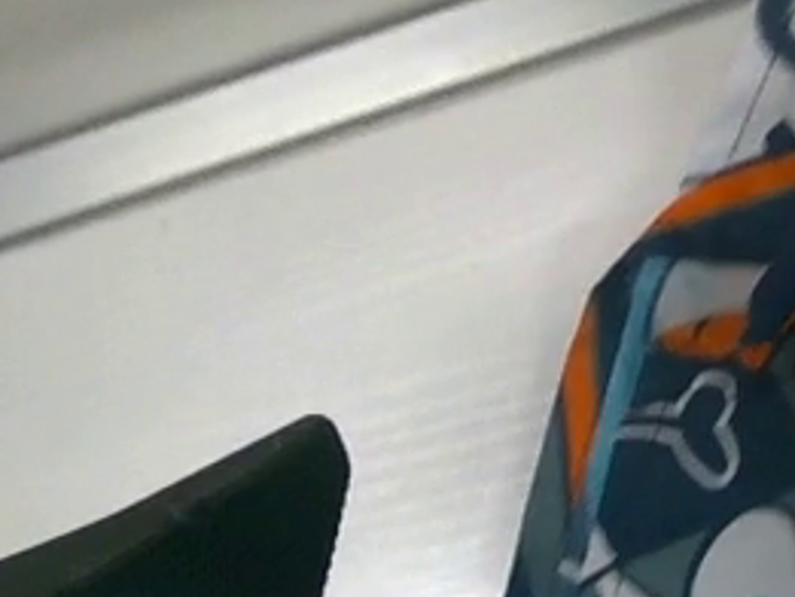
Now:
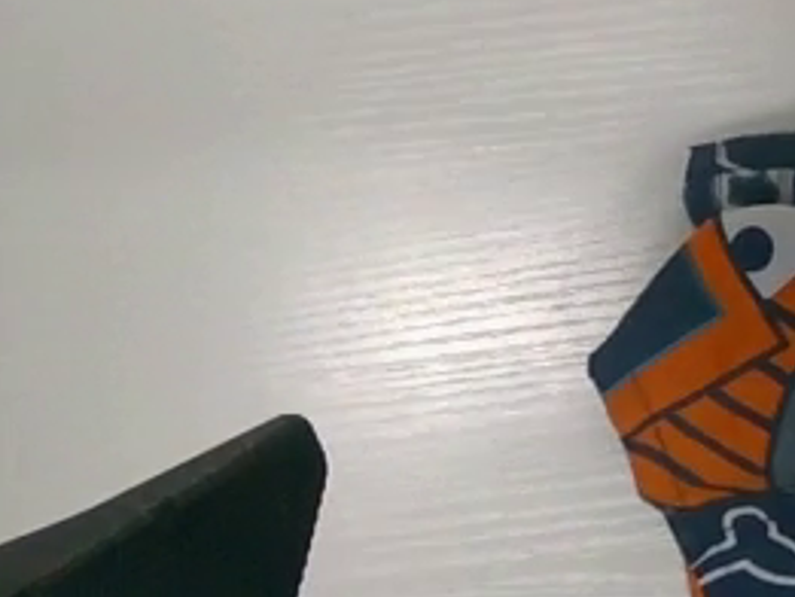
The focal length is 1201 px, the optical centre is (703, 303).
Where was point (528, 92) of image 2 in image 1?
out of view
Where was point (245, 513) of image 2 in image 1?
on the gripper
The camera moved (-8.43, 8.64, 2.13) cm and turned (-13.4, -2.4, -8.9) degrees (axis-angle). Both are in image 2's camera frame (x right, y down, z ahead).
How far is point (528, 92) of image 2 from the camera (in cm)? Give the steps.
In image 1: out of view, so can't triangulate
Depth by eye ~ 29.2 cm
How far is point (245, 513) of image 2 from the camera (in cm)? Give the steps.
In image 1: it moves with the camera, so can't triangulate
Depth by eye ~ 12.4 cm
